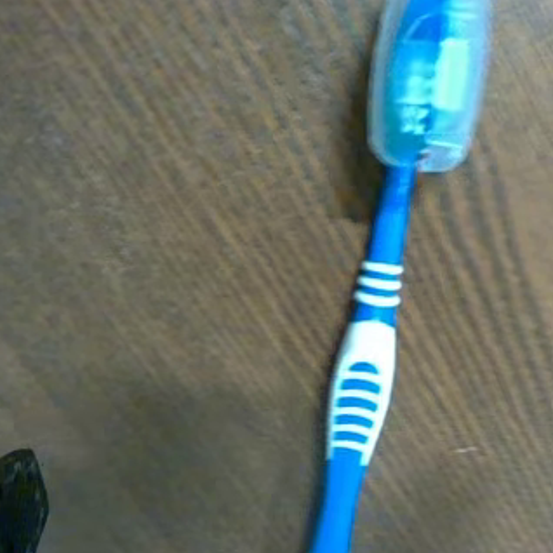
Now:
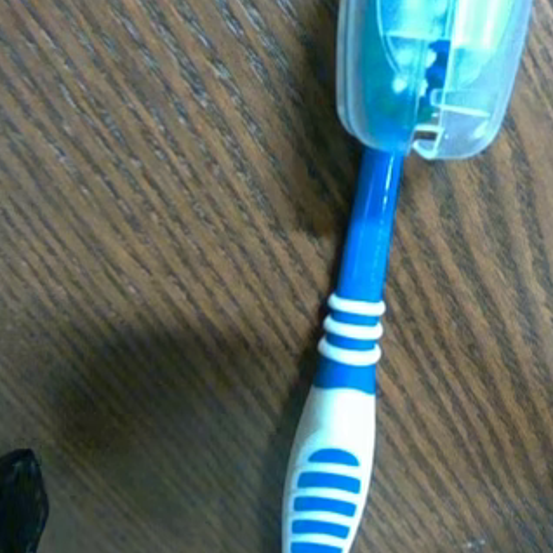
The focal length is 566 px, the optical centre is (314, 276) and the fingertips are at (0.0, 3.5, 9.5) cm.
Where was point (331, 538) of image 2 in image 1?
[361, 427]
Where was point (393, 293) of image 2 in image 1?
[408, 261]
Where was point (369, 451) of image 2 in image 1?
[391, 365]
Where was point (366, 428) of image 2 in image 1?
[388, 349]
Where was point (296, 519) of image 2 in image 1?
[337, 413]
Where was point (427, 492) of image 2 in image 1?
[431, 409]
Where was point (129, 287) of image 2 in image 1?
[232, 256]
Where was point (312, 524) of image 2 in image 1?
[348, 417]
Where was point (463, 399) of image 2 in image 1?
[457, 338]
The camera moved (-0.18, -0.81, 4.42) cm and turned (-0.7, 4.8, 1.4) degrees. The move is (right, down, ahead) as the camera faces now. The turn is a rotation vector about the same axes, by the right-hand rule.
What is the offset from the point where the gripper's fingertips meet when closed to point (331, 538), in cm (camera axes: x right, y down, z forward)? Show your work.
In image 1: (361, 427)
Lens distortion: small
Without the rotation = (361, 427) rotated by (0.7, -4.8, -1.4) degrees = (317, 418)
Parallax in y = 418 - 538 = -120 px
Pixels from centre = 418 - 276 = 142 px
Depth = (focal length * move down - pixels from centre * move ahead) / parallax = (566 * (-0.81) - 142 * 4.42) / (-120) = (-458.46 - 627.64) / (-120) = -1086.1 / (-120) = 9.1 cm
Right of the camera = (x - centre x) * depth / focal length = (331 - 314) * 9.1 / 566 = 0.3 cm
Down from the camera = (y - centre y) * depth / focal length = (538 - 276) * 9.1 / 566 = 4.2 cm
From the fingertips = (right, down, depth) - fingertips = (0.3, 4.2, 9.1) - (0.0, 3.5, 9.5) = (0.3, 0.7, -0.4) cm
Is that point where the fingertips would close? yes
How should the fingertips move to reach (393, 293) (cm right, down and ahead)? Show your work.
In image 1: (408, 261)
Lens distortion: small
Without the rotation = (408, 261) rotated by (0.7, -4.8, -1.4) degrees = (359, 253)
Parallax in y = 253 - 293 = -40 px
Pixels from centre = 253 - 276 = -23 px
Depth = (focal length * move down - pixels from centre * move ahead) / parallax = (566 * (-0.81) - (-23) * 4.42) / (-40) = (-458.46 - (-101.66)) / (-40) = -356.8 / (-40) = 8.9 cm
Right of the camera = (x - centre x) * depth / focal length = (393 - 314) * 8.9 / 566 = 1.2 cm
Down from the camera = (y - centre y) * depth / focal length = (293 - 276) * 8.9 / 566 = 0.3 cm
From the fingertips = (right, down, depth) - fingertips = (1.2, 0.3, 8.9) - (0.0, 3.5, 9.5) = (1.2, -3.2, -0.6) cm
Is that point where the fingertips would close? no
